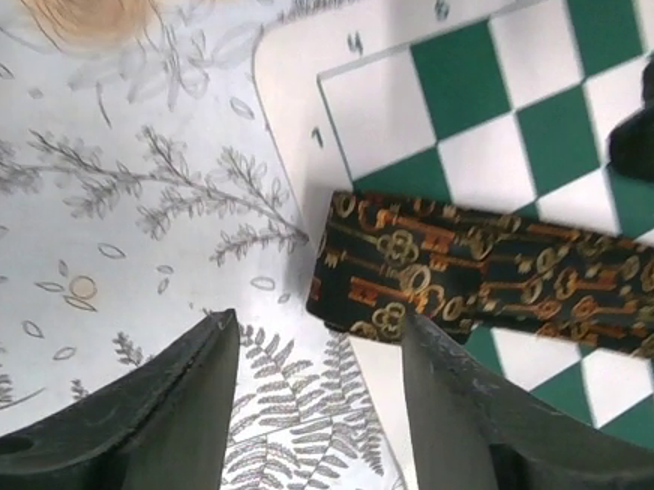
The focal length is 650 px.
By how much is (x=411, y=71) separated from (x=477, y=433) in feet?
0.58

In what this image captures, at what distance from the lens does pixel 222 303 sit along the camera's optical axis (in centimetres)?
21.8

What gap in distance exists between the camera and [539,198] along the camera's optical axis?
0.26 m

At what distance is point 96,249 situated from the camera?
20.1cm

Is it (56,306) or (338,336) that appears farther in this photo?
(338,336)

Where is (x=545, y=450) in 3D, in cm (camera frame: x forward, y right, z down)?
(7.2, 2.4, 2.3)

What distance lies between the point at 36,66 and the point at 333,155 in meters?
0.10

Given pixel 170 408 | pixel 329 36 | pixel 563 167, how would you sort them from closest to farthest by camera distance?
1. pixel 170 408
2. pixel 329 36
3. pixel 563 167

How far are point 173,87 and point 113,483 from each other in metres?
0.16

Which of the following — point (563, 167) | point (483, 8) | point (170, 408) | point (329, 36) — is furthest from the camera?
point (563, 167)

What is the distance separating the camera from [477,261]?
0.21m

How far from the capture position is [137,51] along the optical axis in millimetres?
199

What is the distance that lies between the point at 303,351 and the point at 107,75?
11.3cm

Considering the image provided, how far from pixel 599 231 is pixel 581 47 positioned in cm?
7.7

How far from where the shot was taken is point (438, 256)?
20.1 cm

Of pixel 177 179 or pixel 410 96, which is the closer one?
pixel 177 179

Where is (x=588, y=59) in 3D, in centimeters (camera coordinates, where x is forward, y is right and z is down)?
(26.4, 10.7, -7.6)

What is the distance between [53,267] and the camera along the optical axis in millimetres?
197

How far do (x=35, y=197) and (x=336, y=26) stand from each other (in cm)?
11.3

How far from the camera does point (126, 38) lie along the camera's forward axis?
19.7 cm

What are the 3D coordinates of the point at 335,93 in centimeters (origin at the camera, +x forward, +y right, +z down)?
(22.4, 0.3, -5.2)

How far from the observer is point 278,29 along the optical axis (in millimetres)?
215

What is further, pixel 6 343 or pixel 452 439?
pixel 6 343
